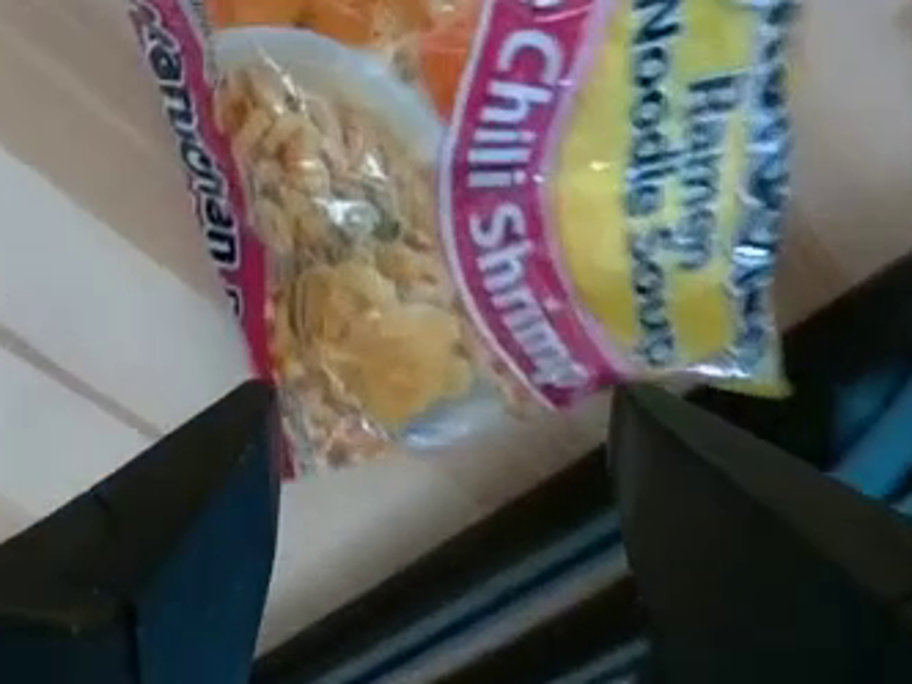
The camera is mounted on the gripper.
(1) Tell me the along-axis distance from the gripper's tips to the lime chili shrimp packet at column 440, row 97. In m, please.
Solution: 0.043 m
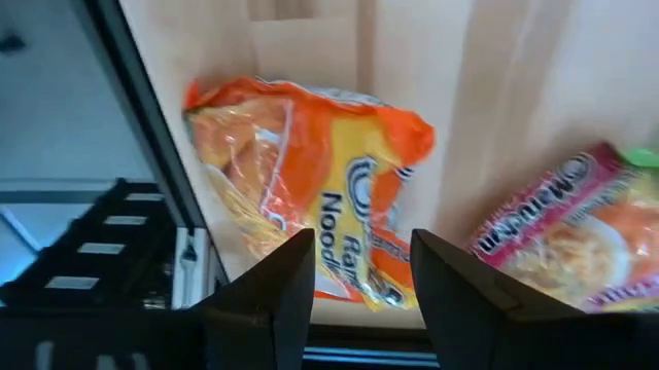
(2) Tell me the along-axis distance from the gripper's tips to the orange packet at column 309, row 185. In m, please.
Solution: 0.033 m
